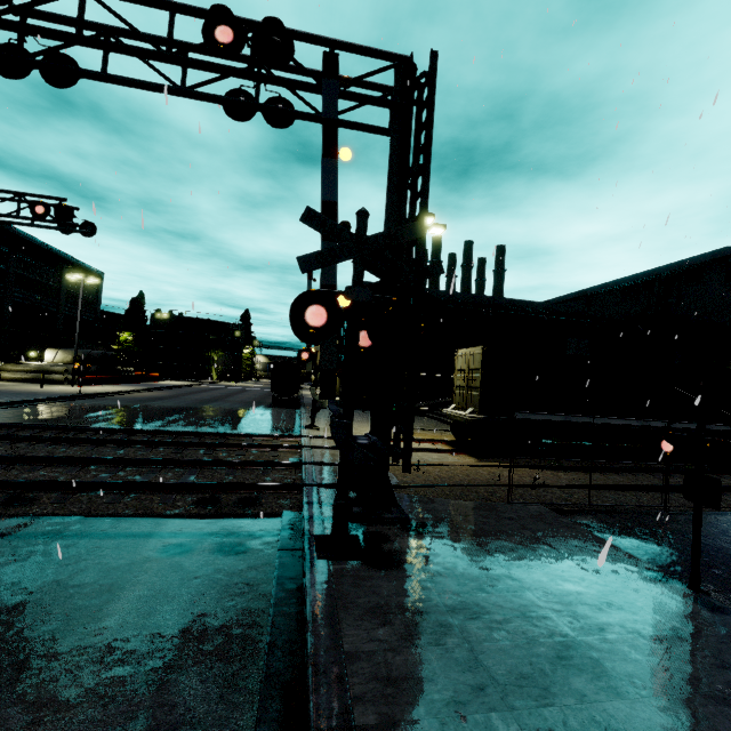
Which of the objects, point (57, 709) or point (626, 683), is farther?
point (626, 683)

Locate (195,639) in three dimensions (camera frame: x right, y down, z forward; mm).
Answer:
(-1777, 2867, 3830)

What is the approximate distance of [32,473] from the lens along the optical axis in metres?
8.53

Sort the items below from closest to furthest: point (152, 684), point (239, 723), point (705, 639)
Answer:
1. point (239, 723)
2. point (152, 684)
3. point (705, 639)

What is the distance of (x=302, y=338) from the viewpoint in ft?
18.6

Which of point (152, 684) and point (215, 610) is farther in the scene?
point (215, 610)

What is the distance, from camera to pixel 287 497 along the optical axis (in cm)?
793

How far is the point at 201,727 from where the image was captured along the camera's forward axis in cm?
290

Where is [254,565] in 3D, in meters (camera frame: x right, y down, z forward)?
(-1.63, 2.93, 5.34)

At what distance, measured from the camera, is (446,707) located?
2.93 metres

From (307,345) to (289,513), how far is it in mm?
11074

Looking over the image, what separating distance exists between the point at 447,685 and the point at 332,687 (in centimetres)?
98

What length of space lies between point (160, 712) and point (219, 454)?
9285mm

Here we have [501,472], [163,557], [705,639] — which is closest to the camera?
[705,639]

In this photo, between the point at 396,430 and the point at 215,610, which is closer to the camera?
the point at 215,610

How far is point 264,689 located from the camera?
3201 millimetres

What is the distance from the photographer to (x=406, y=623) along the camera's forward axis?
3918 millimetres

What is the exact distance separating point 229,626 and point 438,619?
2.31 meters

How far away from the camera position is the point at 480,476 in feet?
33.4

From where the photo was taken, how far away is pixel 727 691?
3.29 m

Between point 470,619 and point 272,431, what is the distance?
48.2 feet

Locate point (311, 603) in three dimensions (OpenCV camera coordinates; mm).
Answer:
(-608, 2667, 4094)

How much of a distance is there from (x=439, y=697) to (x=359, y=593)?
1539 mm
